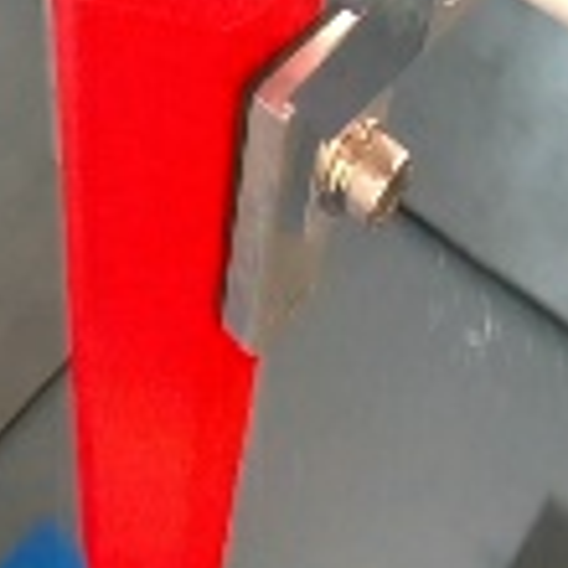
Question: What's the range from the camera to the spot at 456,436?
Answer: It's roughly 50.1 centimeters from the lens.

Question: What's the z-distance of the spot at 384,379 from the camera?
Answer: That's 51.5 centimeters.

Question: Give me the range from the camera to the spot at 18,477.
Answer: Close to 43.6 centimeters.

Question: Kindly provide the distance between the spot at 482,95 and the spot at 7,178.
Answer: I get 31.2 centimeters.

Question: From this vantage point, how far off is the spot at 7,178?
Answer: I'd say 45.1 centimeters.

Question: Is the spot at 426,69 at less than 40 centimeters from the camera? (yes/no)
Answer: No.

